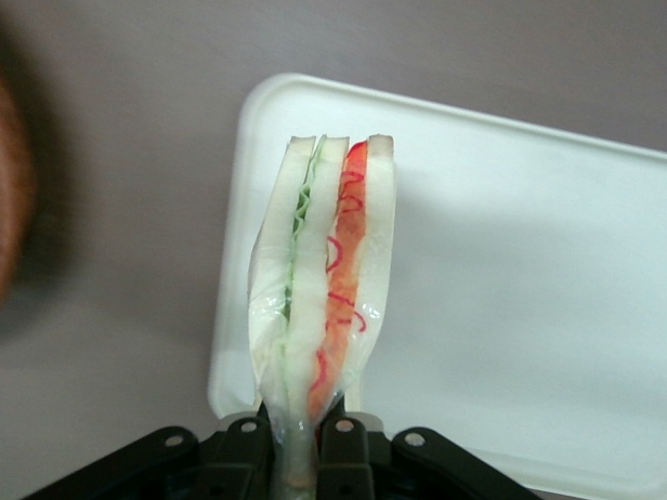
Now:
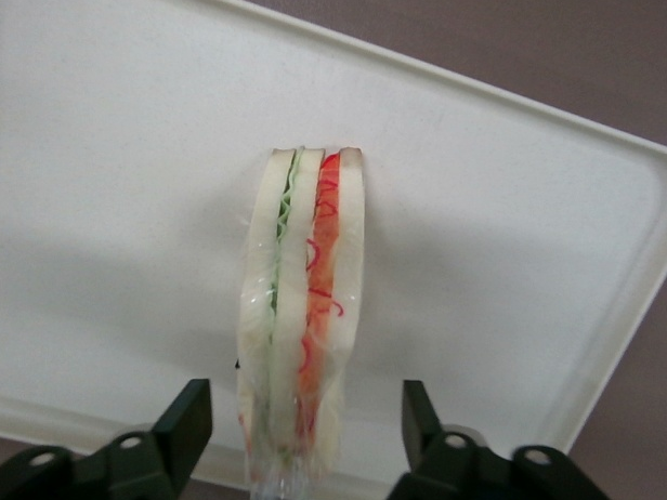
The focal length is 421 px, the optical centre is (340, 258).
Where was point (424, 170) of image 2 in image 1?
[590, 216]
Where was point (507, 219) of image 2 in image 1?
[659, 248]
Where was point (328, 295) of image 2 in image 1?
moved
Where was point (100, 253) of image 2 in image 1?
hidden
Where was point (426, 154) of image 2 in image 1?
[591, 203]
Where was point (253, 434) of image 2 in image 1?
moved
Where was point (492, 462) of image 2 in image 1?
on the gripper
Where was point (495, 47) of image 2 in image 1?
[650, 117]
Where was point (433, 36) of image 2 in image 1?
[599, 114]
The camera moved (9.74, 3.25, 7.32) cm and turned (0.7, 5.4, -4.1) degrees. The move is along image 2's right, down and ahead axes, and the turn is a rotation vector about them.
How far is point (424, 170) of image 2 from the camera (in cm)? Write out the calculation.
Match in image 1: (590, 216)
Lens distortion: small
Without the rotation = (590, 216) rotated by (-0.7, -5.4, 4.1) degrees = (541, 239)
Shift in x = 541 - 424 = 117 px
Pixels from centre = 541 - 340 = 201 px
Depth = (focal length * move right - pixels from centre * move ahead) / shift = (421 * 9.74 - 201 * 7.32) / 117 = (4100.54 - 1471.32) / 117 = 2629.22 / 117 = 22.5 cm
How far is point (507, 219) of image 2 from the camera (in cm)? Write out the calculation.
Match in image 1: (659, 248)
Lens distortion: small
Without the rotation = (659, 248) rotated by (-0.7, -5.4, 4.1) degrees = (600, 274)
Shift in x = 600 - 507 = 93 px
Pixels from centre = 600 - 340 = 260 px
Depth = (focal length * move right - pixels from centre * move ahead) / shift = (421 * 9.74 - 260 * 7.32) / 93 = (4100.54 - 1903.2) / 93 = 2197.34 / 93 = 23.6 cm
